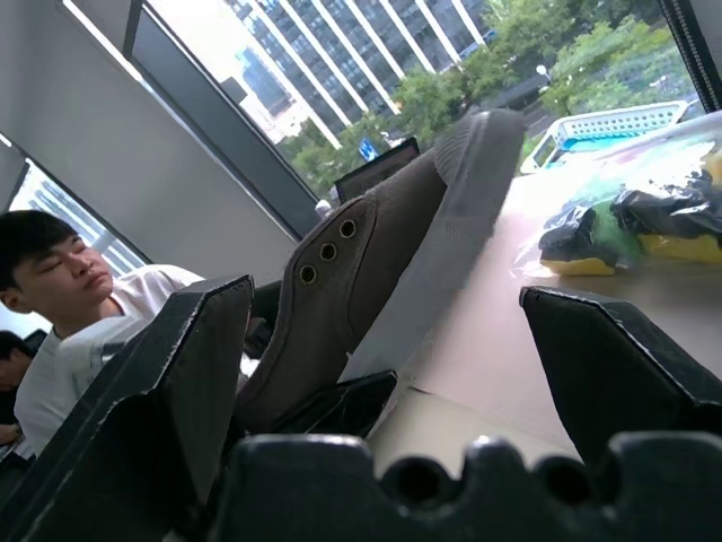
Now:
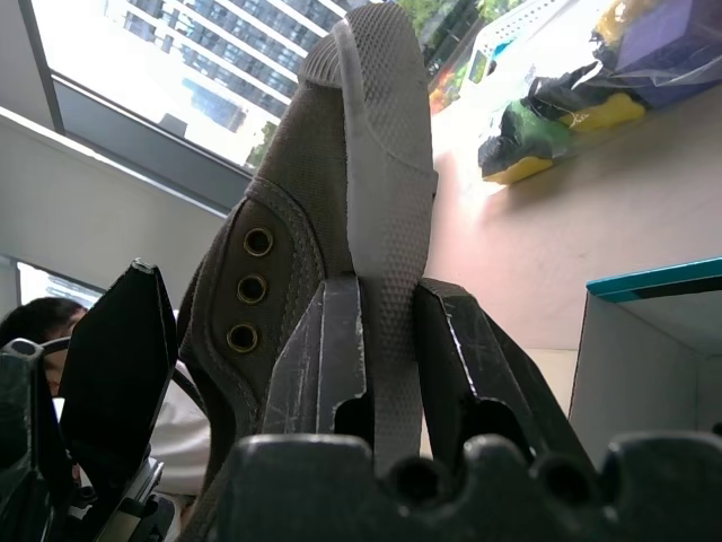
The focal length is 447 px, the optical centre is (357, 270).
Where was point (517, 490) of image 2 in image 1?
on the gripper
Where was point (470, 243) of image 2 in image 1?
[504, 315]
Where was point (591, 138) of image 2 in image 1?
[662, 264]
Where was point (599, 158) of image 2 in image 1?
[664, 285]
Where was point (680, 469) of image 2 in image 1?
on the gripper
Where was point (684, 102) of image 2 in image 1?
out of view
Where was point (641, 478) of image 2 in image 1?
on the gripper
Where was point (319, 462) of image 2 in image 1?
on the gripper
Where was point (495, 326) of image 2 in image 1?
on the gripper
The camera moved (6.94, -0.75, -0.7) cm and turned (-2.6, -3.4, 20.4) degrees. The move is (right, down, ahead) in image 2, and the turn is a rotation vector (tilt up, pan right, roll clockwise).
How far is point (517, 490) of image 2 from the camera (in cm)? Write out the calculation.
Match in image 1: it moves with the camera, so can't triangulate
Depth ≈ 5.3 cm
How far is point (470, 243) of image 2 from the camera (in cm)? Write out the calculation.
Match in image 1: (504, 315)
Lens distortion: small
Corrected for the turn = (504, 315) rotated by (2.6, 3.4, -20.4) degrees = (536, 236)
Shift in x = 536 - 470 = 66 px
Pixels from centre = 536 - 357 = 179 px
Depth = (focal length * move right - pixels from centre * move ahead) / shift = (447 * 6.94 - 179 * (-0.7)) / 66 = (3102.18 - (-125.3)) / 66 = 3227.48 / 66 = 48.9 cm
